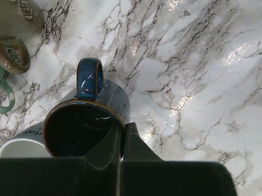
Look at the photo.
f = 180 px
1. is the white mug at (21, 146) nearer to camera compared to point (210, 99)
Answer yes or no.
yes
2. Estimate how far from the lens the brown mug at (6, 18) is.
0.146 metres
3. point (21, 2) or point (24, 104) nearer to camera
point (21, 2)
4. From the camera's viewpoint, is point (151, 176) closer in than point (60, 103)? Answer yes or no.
yes
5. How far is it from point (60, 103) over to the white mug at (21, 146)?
0.077 metres
